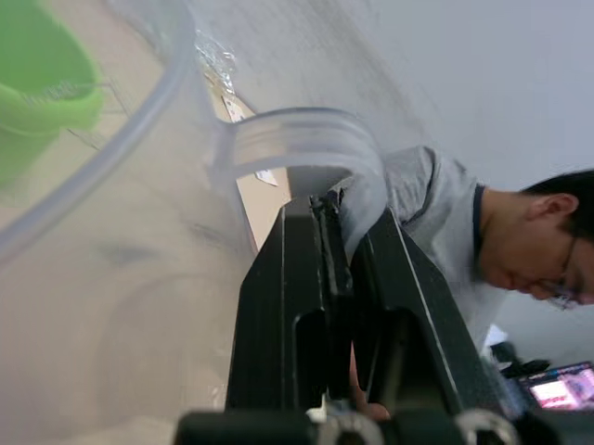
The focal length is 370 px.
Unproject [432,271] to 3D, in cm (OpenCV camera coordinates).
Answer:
(2.4, 0.9, 6.4)

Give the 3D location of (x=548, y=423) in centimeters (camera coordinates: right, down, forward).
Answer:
(3.6, 3.0, 5.2)

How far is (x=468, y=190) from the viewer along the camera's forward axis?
74.6 centimetres

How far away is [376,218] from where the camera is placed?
0.227 ft

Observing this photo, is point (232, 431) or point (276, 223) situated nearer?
point (232, 431)

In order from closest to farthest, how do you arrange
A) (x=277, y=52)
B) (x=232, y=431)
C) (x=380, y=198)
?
(x=232, y=431) → (x=380, y=198) → (x=277, y=52)

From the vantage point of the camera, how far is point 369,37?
72.1cm

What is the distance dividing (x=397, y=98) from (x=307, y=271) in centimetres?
82.5

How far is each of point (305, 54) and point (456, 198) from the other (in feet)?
1.392

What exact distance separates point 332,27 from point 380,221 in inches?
28.83

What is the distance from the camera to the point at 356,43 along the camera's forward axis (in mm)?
723

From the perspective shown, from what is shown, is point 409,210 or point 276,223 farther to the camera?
point 409,210

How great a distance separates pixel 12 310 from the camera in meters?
0.189

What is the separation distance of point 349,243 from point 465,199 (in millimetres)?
753

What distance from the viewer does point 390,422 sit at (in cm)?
5.3

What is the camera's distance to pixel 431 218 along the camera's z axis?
0.753 meters

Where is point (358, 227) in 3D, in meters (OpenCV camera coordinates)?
(0.012, 0.002, 0.069)

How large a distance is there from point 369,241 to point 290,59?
72.8cm

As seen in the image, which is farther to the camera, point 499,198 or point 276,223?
point 499,198

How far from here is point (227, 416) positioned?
0.052 m

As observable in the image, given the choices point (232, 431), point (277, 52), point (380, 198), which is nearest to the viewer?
point (232, 431)

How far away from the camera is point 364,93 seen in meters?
0.790
